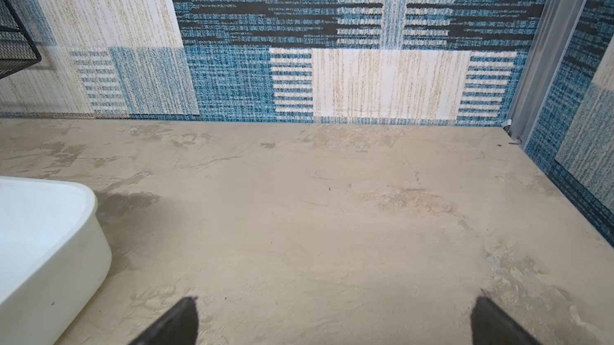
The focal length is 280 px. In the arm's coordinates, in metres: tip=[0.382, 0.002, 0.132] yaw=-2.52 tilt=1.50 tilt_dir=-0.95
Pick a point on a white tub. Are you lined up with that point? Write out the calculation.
White tub: pixel (22, 249)
Where the gripper would land if lowered vertically: below the image
Offset right in the image ≈ -0.291 m
Offset up in the image ≈ 0.121 m
Image right, in the arm's axes = (cos(yaw), sin(yaw)) = (cos(-2.52), sin(-2.52)) = (-0.813, -0.582)
Image up, in the arm's axes = (-sin(yaw), cos(yaw)) = (0.582, -0.813)
Move = offset right × image right + offset up × image up = -0.291 × (-0.813, -0.582) + 0.121 × (0.582, -0.813) = (0.307, 0.071) m
Target = tip + move = (0.382, 0.002) + (0.307, 0.071) = (0.689, 0.073) m
Length of the move = √(0.307² + 0.071²) = 0.315 m
Lined up (within 0.02 m)? 0.315 ≥ 0.02, so no
